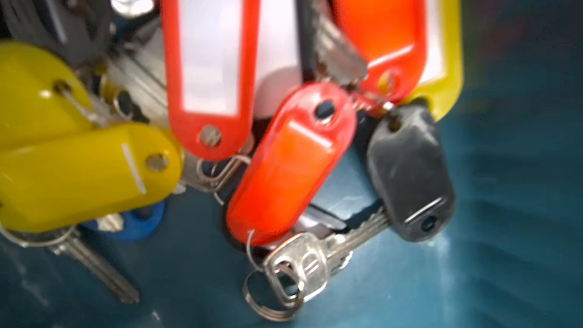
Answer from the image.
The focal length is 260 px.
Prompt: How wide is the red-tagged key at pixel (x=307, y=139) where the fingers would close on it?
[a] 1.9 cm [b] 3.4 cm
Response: a

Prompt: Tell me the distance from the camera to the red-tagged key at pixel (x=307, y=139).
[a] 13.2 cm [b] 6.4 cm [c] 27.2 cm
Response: b

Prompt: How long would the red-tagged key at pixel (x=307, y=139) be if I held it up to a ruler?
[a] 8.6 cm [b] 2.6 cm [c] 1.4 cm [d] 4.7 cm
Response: d

